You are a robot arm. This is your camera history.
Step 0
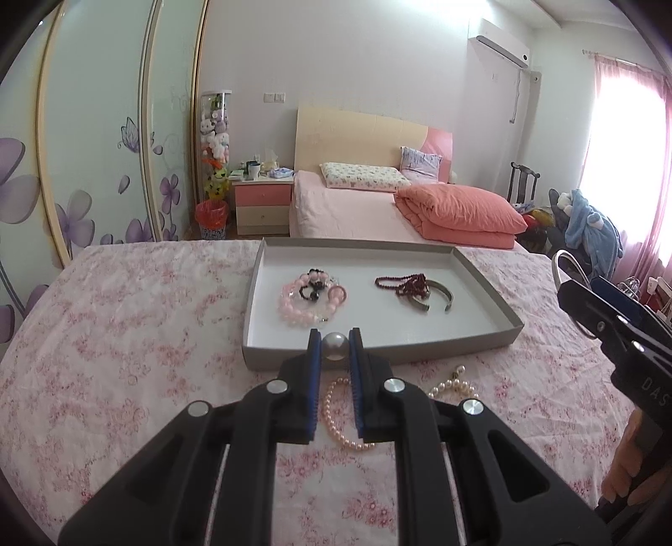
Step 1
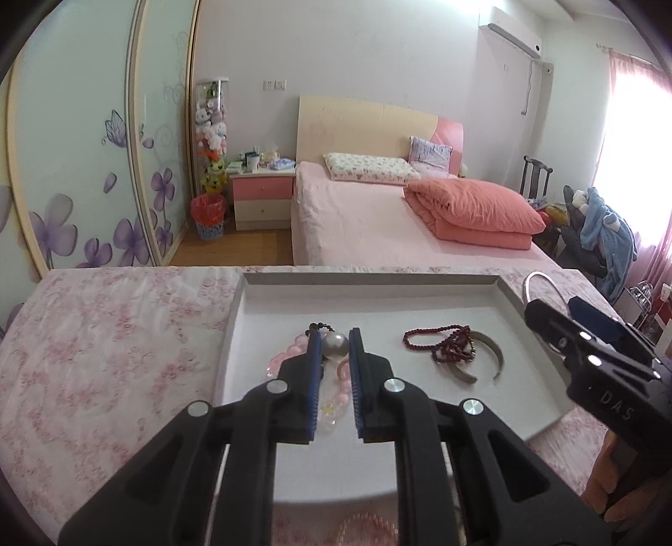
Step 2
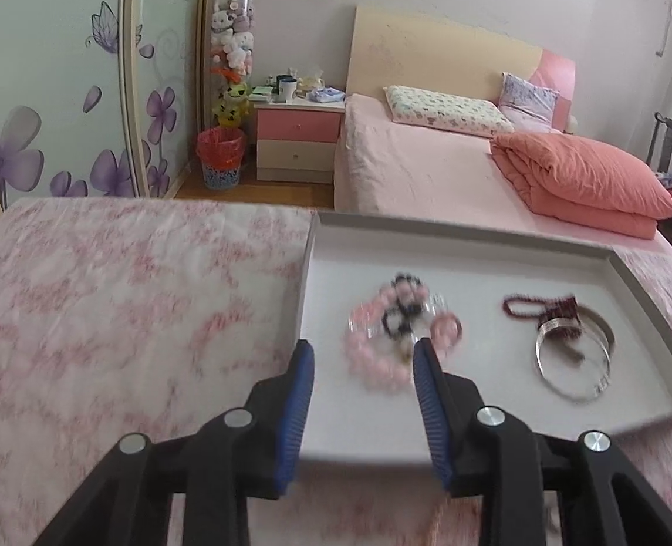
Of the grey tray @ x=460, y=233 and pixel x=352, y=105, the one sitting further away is pixel x=352, y=105.
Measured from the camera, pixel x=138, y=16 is 1.0 metres away.
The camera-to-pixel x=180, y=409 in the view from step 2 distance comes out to 0.2 metres.
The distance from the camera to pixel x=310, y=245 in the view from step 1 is 1.0 metres.
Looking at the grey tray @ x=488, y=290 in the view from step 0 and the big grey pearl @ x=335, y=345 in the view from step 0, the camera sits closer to the big grey pearl.
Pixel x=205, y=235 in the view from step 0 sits 1.8 metres from the camera.
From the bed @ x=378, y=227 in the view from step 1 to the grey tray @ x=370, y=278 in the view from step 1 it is 0.9 metres.
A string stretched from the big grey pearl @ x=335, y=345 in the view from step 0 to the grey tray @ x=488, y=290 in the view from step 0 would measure 0.3 metres.
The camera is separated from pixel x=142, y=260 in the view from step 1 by 1.2 metres.
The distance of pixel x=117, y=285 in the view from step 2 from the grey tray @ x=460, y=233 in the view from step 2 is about 0.3 metres.
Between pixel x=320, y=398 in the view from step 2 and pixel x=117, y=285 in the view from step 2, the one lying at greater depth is pixel x=117, y=285 in the view from step 2.
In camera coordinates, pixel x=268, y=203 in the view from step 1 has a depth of 1.8 metres.
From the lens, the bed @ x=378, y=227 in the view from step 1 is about 1.1 metres away.
